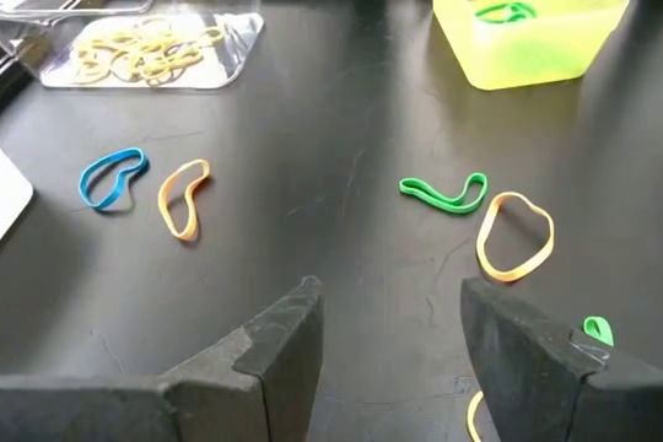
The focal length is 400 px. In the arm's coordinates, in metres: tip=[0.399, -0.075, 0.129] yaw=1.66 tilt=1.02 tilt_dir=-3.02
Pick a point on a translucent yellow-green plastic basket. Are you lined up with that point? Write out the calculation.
Translucent yellow-green plastic basket: at (531, 50)
Spot straight below the gripper: (390, 412)
Offset right in the picture ~ 0.130 m
Offset up in the picture ~ 0.266 m
Picture right, in the arm's axes = (cos(yaw), sin(yaw)) = (cos(1.66), sin(1.66)) = (-0.089, 0.996)
Picture up, in the arm's axes = (-sin(yaw), cos(yaw)) = (-0.996, -0.089)
Move = offset right * picture right + offset up * picture up = 0.130 * (-0.089, 0.996) + 0.266 * (-0.996, -0.089) = (-0.277, 0.106) m
Target = tip + move = (0.399, -0.075) + (-0.277, 0.106) = (0.122, 0.031) m
Distance to move = sqrt((-0.277)**2 + 0.106**2) = 0.297 m
Lined up (within 0.02 m)? 0.297 >= 0.02, so no
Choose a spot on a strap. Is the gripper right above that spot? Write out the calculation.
Strap: at (519, 271)
Spot straight below the gripper: (390, 412)
Offset right in the picture ~ 0.085 m
Offset up in the picture ~ 0.079 m
Picture right, in the arm's axes = (cos(yaw), sin(yaw)) = (cos(1.66), sin(1.66)) = (-0.089, 0.996)
Picture up, in the arm's axes = (-sin(yaw), cos(yaw)) = (-0.996, -0.089)
Move = offset right * picture right + offset up * picture up = 0.085 * (-0.089, 0.996) + 0.079 * (-0.996, -0.089) = (-0.086, 0.078) m
Target = tip + move = (0.399, -0.075) + (-0.086, 0.078) = (0.313, 0.003) m
Distance to move = sqrt((-0.086)**2 + 0.078**2) = 0.116 m
Lined up (within 0.02 m)? 0.116 >= 0.02, so no
